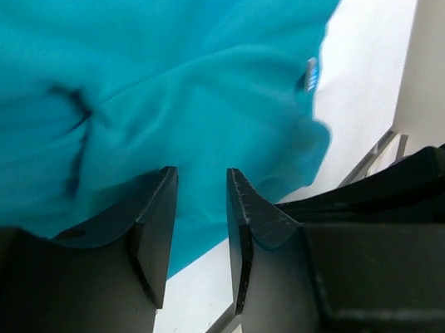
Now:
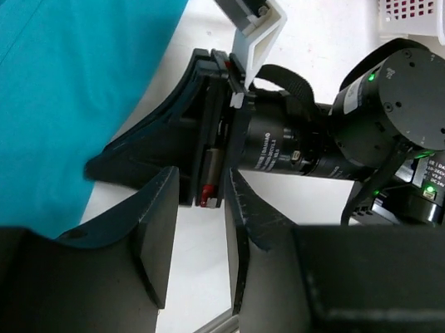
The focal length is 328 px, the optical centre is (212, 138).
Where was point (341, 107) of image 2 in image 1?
moved
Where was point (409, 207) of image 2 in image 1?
moved
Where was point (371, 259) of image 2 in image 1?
on the gripper
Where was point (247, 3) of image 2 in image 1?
moved
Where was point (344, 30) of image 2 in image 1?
out of view
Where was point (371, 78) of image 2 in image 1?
out of view
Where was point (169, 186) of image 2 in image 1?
on the gripper
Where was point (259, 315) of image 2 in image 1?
on the gripper
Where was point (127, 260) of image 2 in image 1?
on the gripper
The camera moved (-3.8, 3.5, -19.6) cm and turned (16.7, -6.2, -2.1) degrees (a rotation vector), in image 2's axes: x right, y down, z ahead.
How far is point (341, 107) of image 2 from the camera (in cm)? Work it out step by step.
In image 1: it moved, so can't triangulate
Estimated depth ≈ 21.8 cm
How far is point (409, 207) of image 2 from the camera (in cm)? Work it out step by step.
In image 1: it moved, so can't triangulate
Estimated depth ≈ 22.4 cm
